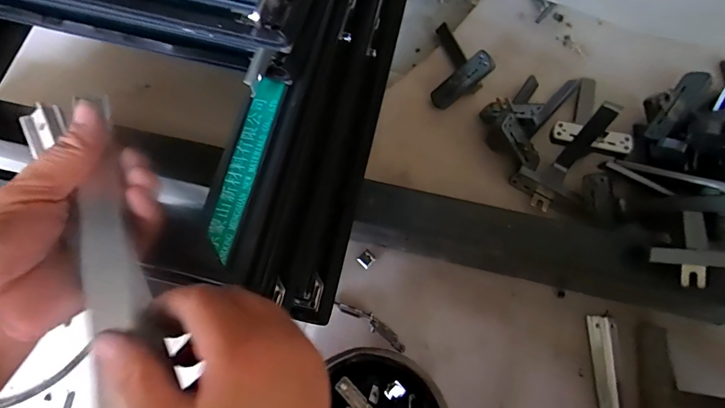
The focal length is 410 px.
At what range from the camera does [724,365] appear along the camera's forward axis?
656 mm

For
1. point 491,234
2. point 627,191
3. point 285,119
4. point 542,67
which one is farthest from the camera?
point 542,67

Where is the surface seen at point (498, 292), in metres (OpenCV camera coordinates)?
(0.181, 0.118, 0.546)

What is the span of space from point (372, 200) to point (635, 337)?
374 millimetres

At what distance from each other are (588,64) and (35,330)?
0.734 m

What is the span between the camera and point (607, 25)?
65.9 centimetres

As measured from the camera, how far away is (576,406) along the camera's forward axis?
18.99 inches

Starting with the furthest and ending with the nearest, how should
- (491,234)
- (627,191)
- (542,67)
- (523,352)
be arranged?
1. (542,67)
2. (627,191)
3. (523,352)
4. (491,234)

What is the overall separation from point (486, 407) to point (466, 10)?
0.604 meters

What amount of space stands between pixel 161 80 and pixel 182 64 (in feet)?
0.141

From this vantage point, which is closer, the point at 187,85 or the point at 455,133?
the point at 455,133

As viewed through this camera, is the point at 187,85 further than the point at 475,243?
Yes

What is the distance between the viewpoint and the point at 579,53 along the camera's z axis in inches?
25.66

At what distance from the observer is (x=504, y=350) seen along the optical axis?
1.685ft

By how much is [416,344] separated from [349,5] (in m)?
0.403

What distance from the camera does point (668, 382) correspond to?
46.2 cm

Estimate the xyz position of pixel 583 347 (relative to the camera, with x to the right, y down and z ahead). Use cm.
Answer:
(27.2, 17.7, 50.6)

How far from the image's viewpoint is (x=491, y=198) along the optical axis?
0.569 metres

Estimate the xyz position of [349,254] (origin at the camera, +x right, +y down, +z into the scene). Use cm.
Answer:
(-1.7, 6.8, 55.9)

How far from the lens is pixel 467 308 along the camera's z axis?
54.4 cm

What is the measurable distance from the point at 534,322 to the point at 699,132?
0.963ft

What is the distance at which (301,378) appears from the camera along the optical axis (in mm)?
189

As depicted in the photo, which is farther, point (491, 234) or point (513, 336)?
point (513, 336)
